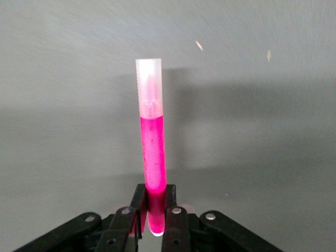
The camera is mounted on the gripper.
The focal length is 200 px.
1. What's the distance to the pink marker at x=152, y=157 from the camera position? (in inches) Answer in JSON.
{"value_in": 5.1}
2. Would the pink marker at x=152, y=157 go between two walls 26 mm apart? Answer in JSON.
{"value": true}
